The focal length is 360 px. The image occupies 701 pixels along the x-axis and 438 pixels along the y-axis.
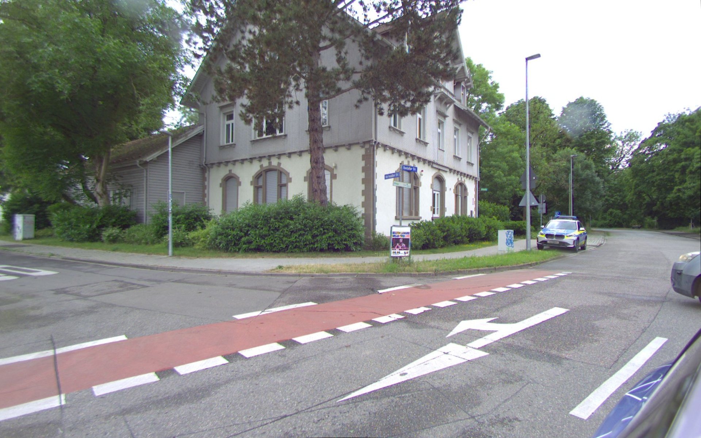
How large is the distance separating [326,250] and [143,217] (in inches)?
516

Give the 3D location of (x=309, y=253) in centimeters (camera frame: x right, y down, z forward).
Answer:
(-131, 138, 1328)

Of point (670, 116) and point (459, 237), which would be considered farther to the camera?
point (670, 116)

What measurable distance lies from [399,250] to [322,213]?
4.15 meters

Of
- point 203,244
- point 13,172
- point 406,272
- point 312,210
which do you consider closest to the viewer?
point 406,272

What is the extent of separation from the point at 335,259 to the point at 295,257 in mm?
1533

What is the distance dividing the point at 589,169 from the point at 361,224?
148ft

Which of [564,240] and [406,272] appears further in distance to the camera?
[564,240]

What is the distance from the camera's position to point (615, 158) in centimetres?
6031

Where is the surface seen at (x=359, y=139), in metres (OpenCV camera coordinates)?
(0.62, -3.30, 16.45)

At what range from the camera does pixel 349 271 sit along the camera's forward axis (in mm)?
9984

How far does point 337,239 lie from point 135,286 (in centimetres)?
710

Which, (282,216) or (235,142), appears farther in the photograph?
(235,142)

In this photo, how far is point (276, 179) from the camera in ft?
66.0

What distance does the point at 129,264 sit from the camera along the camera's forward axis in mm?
11722

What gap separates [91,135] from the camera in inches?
770

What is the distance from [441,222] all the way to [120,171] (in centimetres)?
2005

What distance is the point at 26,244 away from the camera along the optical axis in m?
19.2

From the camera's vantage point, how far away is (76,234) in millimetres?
19330

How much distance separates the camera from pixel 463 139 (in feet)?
86.4

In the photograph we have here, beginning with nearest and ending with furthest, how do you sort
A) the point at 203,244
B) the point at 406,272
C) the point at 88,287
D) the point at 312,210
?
the point at 88,287
the point at 406,272
the point at 312,210
the point at 203,244

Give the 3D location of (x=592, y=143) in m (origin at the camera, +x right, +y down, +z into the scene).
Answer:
(37.16, -10.33, 54.52)

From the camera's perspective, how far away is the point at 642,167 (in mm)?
72243
